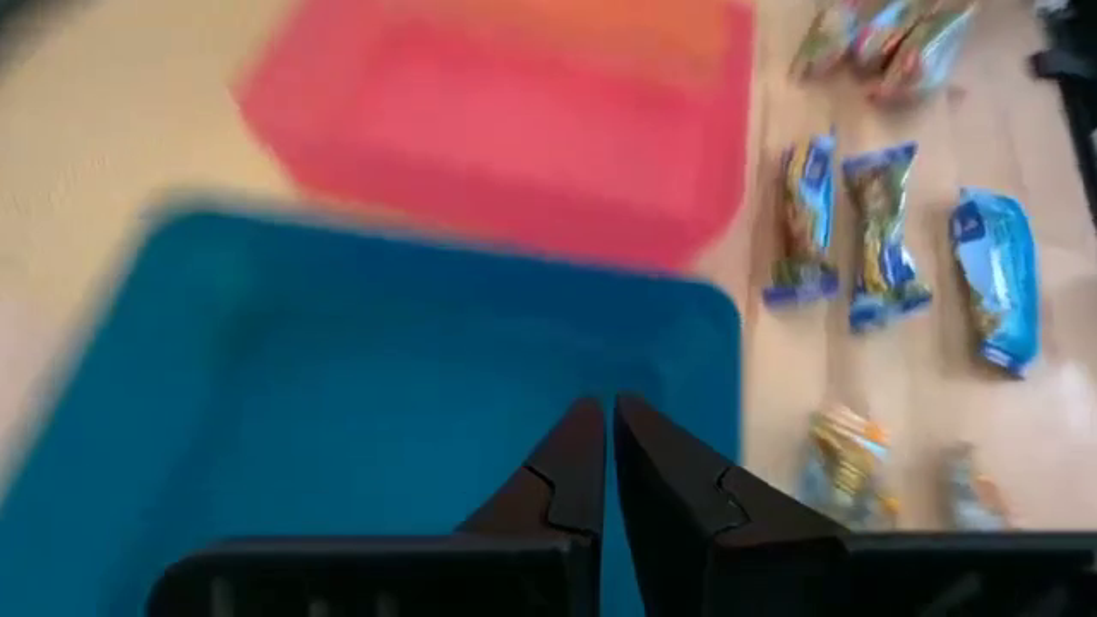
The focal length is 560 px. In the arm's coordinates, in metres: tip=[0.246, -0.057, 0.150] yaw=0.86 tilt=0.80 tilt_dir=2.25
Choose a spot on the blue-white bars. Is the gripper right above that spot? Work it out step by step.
Blue-white bars: pixel (883, 232)
Going straight down, the gripper lands at: (510, 505)
Error right in the image: about 0.217 m
Error up in the image: about 0.156 m
Image right, in the arm's axes = (cos(yaw), sin(yaw)) = (cos(0.86), sin(0.86)) = (0.652, 0.758)
Image up, in the arm's axes = (-sin(yaw), cos(yaw)) = (-0.758, 0.652)
Move = error right * image right + error up * image up = 0.217 * (0.652, 0.758) + 0.156 * (-0.758, 0.652) = (0.023, 0.266) m
New position = tip + move = (0.246, -0.057) + (0.023, 0.266) = (0.269, 0.209) m
Length of the move = sqrt(0.023^2 + 0.266^2) = 0.267 m
Lined up (within 0.02 m)? 0.267 >= 0.02, so no
